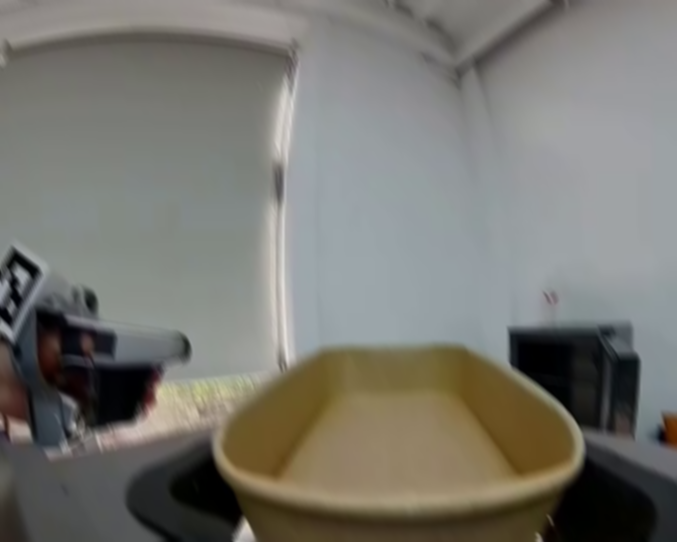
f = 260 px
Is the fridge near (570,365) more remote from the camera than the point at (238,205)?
no
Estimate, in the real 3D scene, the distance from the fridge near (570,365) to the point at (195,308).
1428 mm
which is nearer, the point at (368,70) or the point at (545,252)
the point at (545,252)
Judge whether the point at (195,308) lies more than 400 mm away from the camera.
yes
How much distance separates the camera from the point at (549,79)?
960 mm
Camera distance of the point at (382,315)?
1053 mm
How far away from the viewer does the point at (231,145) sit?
1160 mm
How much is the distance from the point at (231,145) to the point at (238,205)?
297 mm
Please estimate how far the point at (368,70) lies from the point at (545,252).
1332 mm
